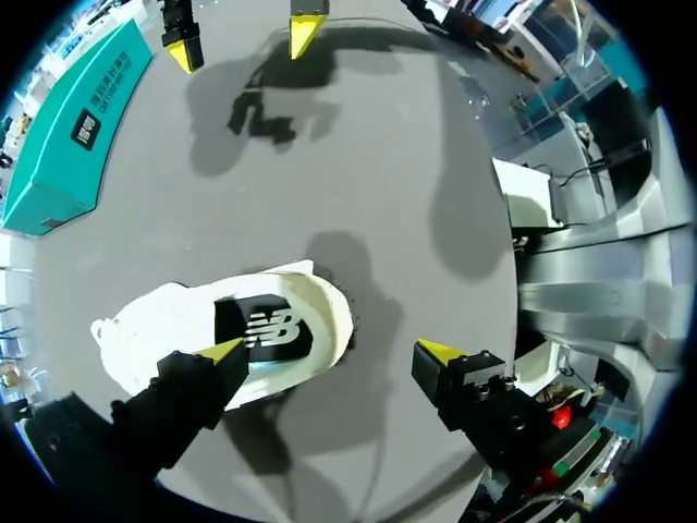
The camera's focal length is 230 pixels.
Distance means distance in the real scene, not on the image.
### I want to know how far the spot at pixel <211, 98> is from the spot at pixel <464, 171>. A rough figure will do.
around 37 cm

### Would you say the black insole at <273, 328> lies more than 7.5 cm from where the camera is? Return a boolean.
true

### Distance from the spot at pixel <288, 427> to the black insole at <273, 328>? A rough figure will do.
around 14 cm

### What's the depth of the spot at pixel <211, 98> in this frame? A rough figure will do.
around 23 cm

